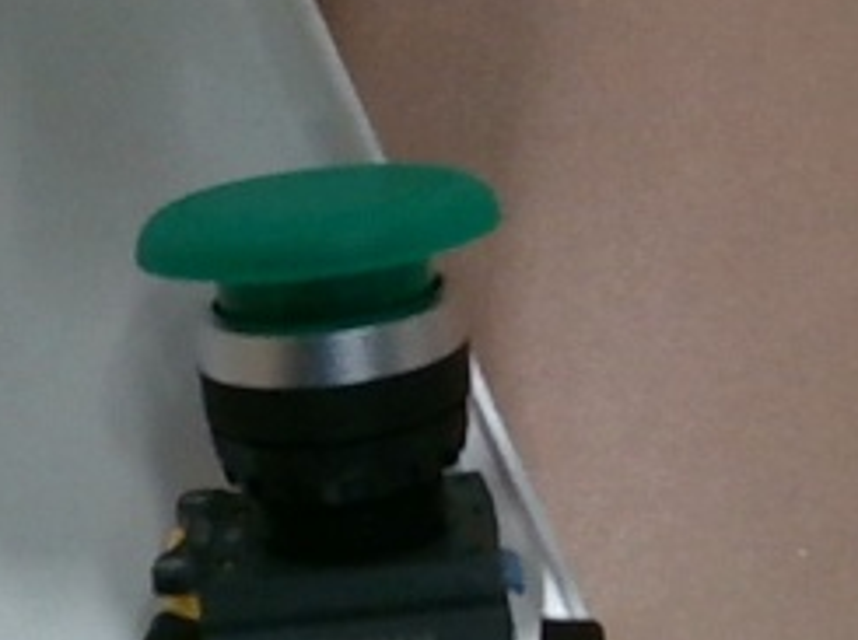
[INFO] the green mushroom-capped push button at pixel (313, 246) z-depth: 14.5 cm.
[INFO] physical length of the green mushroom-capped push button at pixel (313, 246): 3.5 cm.
